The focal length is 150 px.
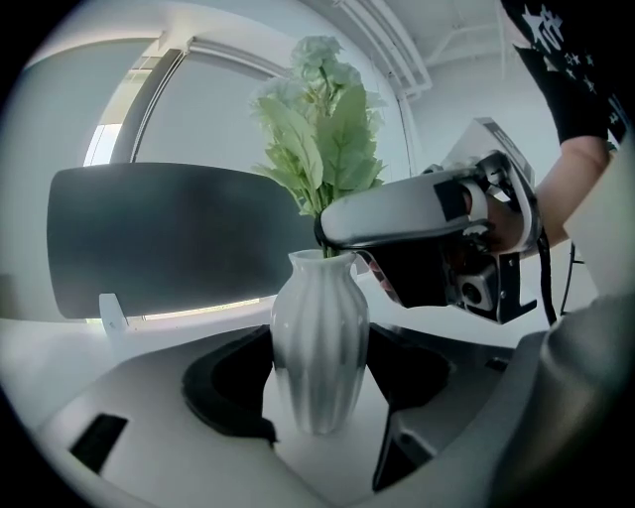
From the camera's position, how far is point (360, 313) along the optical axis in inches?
2.79

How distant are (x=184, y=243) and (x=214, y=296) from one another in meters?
0.097

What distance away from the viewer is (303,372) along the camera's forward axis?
0.201 ft

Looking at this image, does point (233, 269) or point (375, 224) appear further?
point (233, 269)

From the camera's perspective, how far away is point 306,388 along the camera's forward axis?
0.061m

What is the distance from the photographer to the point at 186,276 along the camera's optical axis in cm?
18.4

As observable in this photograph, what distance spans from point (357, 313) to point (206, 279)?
240 millimetres

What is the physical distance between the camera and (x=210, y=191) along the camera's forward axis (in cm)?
19.7

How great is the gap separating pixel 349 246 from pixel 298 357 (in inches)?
2.33

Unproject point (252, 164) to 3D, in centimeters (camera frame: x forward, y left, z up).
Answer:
(47.1, 23.7, 32.4)

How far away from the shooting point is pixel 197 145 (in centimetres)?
33.8

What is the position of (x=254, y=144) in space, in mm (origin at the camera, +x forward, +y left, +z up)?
(464, 238, 410)

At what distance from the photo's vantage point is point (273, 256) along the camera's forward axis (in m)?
0.280

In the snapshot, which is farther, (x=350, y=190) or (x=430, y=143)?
(x=430, y=143)

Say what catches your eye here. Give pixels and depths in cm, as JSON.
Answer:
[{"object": "ribbed white vase", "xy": [320, 337], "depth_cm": 6.1}]

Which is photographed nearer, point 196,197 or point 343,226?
point 343,226

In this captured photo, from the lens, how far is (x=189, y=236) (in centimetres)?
18.4

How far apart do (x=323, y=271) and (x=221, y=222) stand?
22.2 cm
